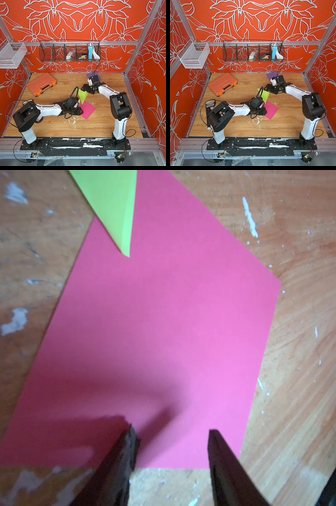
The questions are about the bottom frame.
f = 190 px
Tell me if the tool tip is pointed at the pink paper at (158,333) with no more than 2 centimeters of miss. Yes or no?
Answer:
no
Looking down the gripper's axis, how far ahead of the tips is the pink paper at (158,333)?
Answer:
2.8 centimeters
